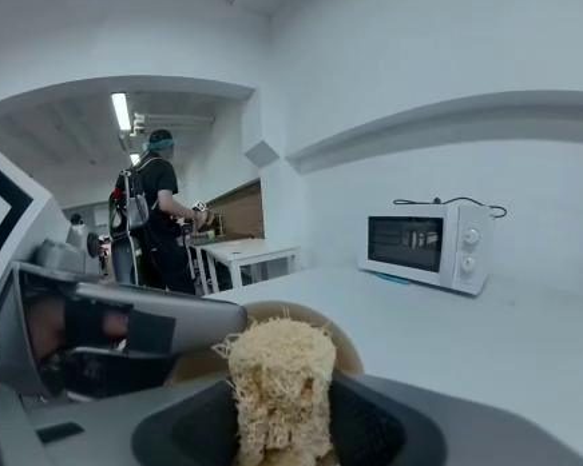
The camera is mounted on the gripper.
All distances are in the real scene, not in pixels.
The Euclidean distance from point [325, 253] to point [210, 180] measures 3.0 meters.
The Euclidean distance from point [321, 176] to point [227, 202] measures 2.2 meters.
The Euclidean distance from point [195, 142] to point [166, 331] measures 5.3 meters.
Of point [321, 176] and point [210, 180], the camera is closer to point [321, 176].
